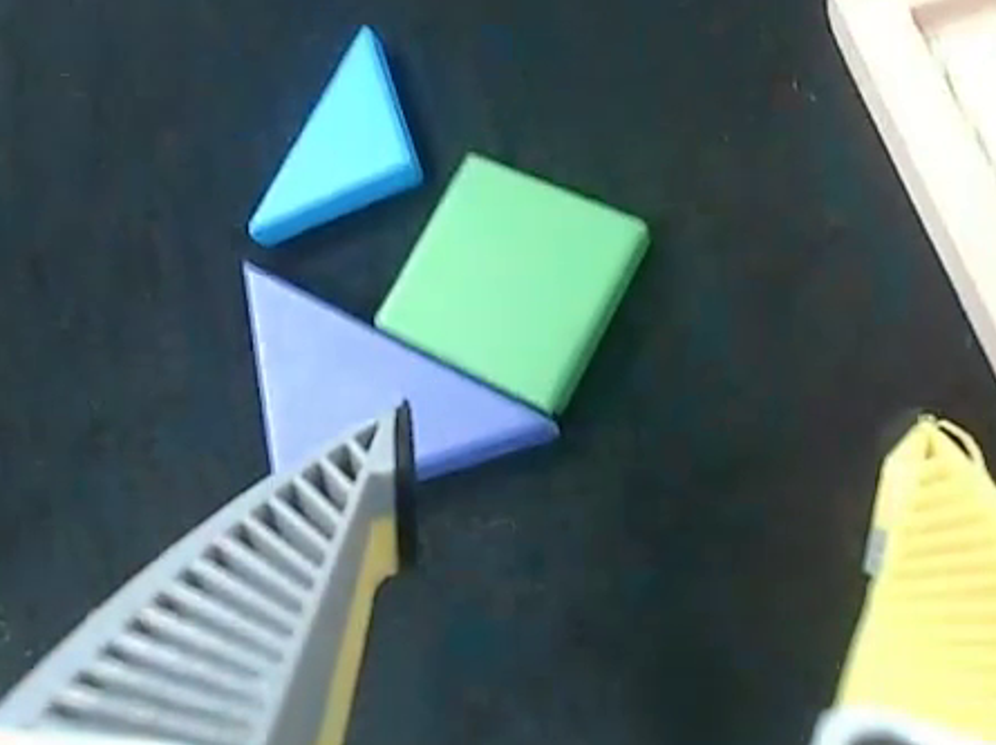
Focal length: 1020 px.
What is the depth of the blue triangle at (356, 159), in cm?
18.8
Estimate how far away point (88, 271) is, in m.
0.201
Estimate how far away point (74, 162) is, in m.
0.212
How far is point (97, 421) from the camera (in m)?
0.187
